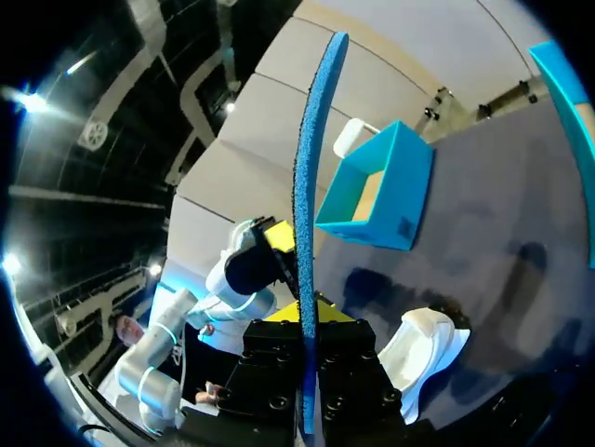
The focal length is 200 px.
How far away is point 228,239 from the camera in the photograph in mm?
1615

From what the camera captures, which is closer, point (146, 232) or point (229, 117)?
point (229, 117)

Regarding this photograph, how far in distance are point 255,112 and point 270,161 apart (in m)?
0.549

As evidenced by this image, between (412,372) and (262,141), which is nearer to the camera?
(412,372)

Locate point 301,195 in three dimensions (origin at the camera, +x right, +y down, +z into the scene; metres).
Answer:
(-0.003, -0.012, 0.069)

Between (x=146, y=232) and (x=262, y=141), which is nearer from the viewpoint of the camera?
(x=262, y=141)

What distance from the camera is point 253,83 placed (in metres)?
1.523

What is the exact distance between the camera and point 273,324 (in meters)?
0.080

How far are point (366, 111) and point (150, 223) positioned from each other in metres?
6.651

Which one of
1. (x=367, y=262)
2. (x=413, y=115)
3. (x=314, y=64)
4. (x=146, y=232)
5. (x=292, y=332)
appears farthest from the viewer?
(x=146, y=232)

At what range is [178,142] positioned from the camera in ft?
14.522

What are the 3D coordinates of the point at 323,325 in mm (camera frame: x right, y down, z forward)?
(6, 43, 81)

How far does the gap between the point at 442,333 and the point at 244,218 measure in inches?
63.16

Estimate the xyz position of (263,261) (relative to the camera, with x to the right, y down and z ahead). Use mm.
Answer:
(-69, 47, 282)

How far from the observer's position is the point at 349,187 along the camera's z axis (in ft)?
2.497

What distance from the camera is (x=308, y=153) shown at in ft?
0.211

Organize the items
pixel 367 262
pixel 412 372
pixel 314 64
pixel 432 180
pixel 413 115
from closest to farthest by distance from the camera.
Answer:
pixel 412 372 < pixel 432 180 < pixel 367 262 < pixel 314 64 < pixel 413 115

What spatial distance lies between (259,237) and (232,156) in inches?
68.78

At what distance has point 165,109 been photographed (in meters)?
3.112

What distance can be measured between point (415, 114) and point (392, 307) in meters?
2.194

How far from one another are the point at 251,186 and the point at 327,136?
0.907 m

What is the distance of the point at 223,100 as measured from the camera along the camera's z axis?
14.806ft

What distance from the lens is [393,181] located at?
395 millimetres
